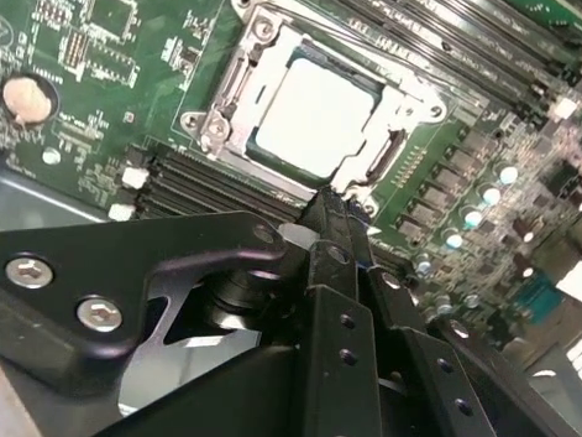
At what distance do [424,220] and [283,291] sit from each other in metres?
0.150

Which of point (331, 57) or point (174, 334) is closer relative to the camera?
point (174, 334)

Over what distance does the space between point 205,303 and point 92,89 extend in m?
0.150

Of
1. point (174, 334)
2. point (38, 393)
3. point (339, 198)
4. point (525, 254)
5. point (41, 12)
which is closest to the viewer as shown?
point (38, 393)

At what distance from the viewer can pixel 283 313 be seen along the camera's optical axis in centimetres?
10.9

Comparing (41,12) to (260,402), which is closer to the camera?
(260,402)

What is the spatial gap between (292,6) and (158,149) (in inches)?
3.35

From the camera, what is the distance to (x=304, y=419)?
0.064 m

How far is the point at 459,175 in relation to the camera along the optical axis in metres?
0.228

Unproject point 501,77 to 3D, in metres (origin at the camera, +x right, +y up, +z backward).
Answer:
(0.089, 0.060, -0.209)

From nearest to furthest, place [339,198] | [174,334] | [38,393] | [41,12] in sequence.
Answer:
[38,393], [174,334], [339,198], [41,12]

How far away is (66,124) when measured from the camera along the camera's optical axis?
0.739ft

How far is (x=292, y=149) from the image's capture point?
0.722 feet

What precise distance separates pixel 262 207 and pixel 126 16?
100mm

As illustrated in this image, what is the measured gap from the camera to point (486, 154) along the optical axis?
0.746 ft

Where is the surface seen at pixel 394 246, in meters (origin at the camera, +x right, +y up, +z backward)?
(0.054, -0.015, -0.253)

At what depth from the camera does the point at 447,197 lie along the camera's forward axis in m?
0.238

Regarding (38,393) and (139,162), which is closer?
(38,393)

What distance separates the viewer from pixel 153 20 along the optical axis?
0.667ft

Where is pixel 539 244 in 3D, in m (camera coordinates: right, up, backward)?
(0.128, -0.013, -0.249)

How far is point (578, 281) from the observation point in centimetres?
22.6

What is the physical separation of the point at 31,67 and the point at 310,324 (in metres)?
0.191

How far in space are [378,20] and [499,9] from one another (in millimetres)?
48
